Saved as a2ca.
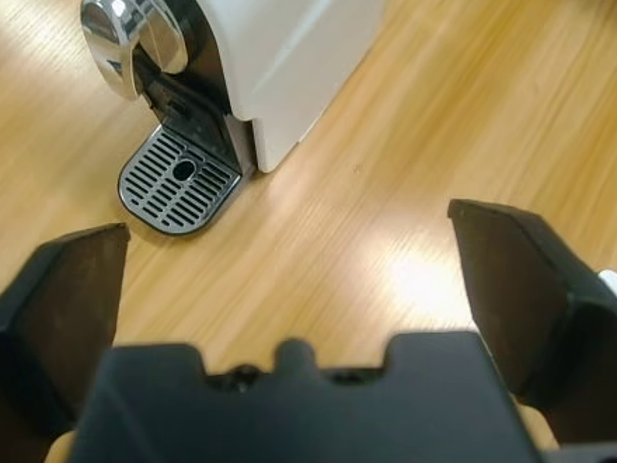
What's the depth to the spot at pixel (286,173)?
around 370 millimetres

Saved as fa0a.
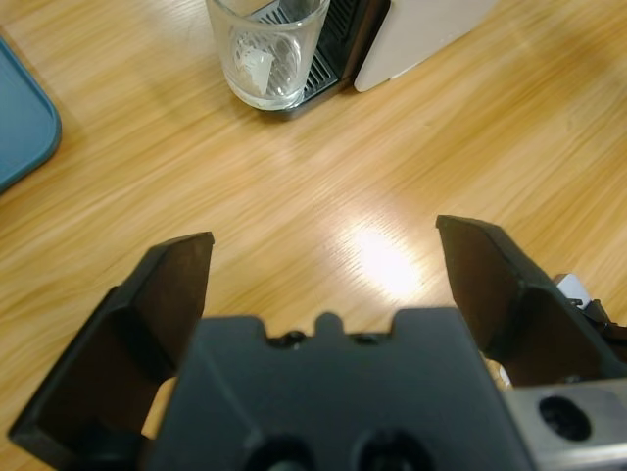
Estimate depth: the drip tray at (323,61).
around 245 millimetres

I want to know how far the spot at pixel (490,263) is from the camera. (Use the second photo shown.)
around 86 millimetres

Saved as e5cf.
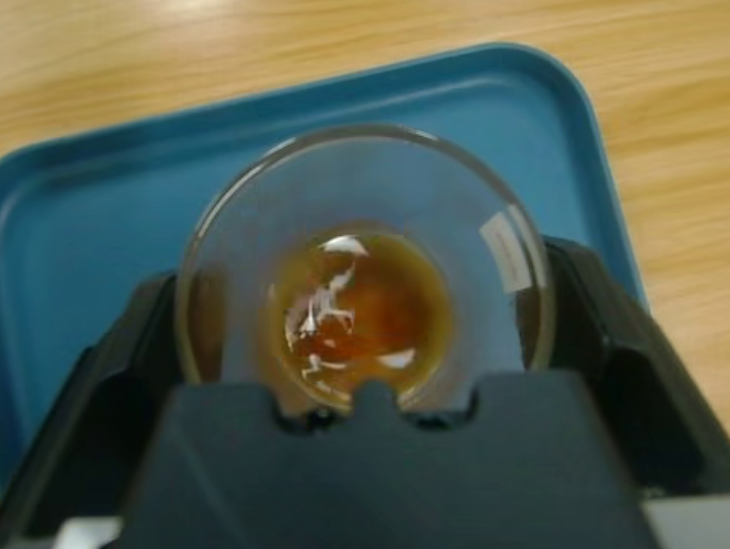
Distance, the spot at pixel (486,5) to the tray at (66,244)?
around 194 millimetres

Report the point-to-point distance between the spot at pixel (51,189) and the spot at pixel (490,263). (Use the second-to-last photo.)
around 291 millimetres

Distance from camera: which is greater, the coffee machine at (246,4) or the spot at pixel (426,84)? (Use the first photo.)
the spot at pixel (426,84)

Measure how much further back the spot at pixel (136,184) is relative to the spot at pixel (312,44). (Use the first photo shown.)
around 54 millimetres

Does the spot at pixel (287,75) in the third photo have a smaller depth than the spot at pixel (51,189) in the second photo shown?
yes

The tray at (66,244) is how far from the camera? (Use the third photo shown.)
around 180 millimetres

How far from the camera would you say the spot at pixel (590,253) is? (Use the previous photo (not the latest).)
around 324 millimetres

